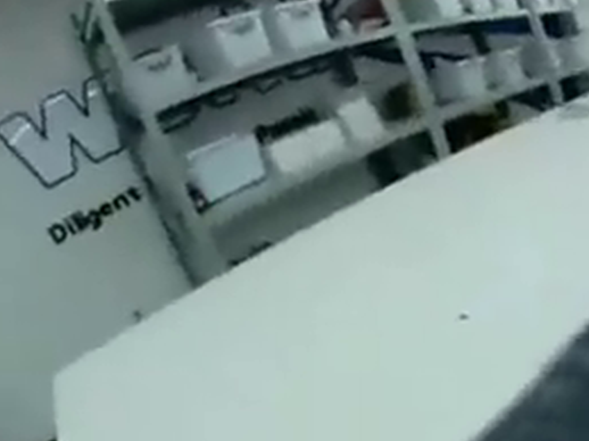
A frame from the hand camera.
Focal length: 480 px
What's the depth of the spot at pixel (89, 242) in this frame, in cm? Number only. 279.7
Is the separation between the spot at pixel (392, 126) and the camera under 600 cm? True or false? true
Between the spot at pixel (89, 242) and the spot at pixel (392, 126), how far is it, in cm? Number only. 204.2
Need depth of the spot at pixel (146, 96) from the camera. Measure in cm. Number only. 233.3
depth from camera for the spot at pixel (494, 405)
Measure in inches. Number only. 14.2
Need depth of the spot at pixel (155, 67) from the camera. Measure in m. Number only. 2.412
